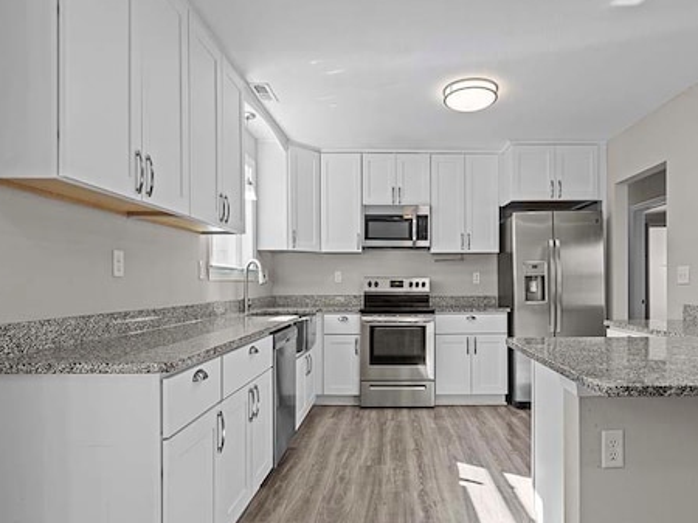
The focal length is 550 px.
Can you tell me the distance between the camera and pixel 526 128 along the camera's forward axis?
4518 millimetres

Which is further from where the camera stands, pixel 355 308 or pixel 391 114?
pixel 355 308

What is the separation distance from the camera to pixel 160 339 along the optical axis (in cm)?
245

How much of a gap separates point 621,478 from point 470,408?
331cm

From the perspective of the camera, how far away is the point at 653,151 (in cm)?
402

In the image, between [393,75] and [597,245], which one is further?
[597,245]

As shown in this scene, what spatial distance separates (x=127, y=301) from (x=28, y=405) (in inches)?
38.3

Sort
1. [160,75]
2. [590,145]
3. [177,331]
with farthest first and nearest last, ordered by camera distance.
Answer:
[590,145]
[177,331]
[160,75]

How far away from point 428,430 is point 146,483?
9.40ft

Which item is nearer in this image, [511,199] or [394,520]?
[394,520]

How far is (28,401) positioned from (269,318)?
2134mm

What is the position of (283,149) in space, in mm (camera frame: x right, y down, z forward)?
(-566, -978, 5026)

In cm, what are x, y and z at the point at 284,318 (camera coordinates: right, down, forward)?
(-43, 40, 379)

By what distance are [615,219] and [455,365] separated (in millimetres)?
1947

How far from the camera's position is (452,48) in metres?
3.03

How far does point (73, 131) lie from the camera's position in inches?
67.5

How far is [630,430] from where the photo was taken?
5.27 feet

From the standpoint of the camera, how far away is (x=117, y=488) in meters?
1.64

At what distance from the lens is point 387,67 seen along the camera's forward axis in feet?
10.9

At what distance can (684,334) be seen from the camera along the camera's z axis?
9.17ft

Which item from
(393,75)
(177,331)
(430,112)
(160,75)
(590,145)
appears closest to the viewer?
(160,75)

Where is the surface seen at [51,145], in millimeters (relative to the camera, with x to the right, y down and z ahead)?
(-829, -322, 1659)

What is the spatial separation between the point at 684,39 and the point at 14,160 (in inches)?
121
